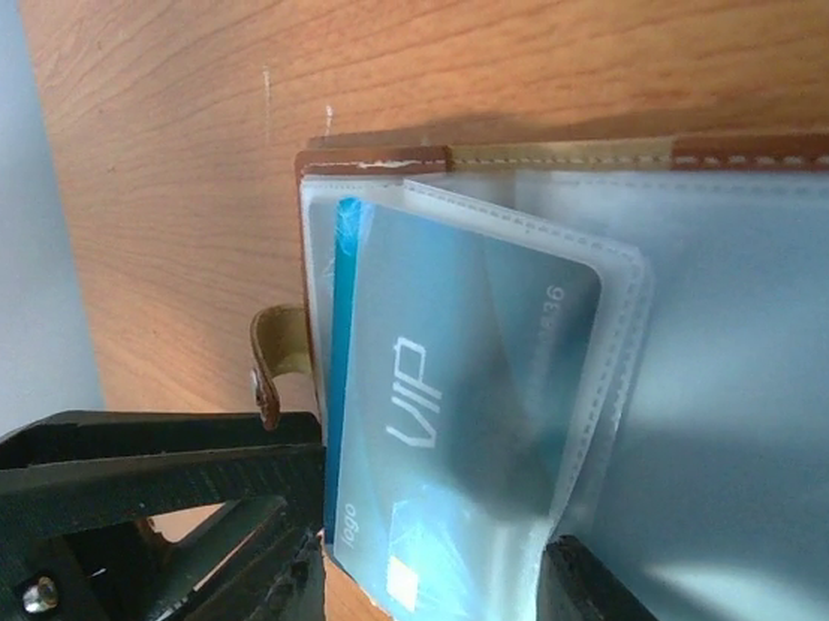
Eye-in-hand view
How far must the arm move sideways so the gripper is aligned with the blue credit card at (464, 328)?
=> Looks like 4 mm right.
up or down, end-effector frame, gripper line to the blue credit card, how far
=> Move 32 mm up.
At what distance from the camera does the blue credit card appear?
=> It's about 97 mm away.
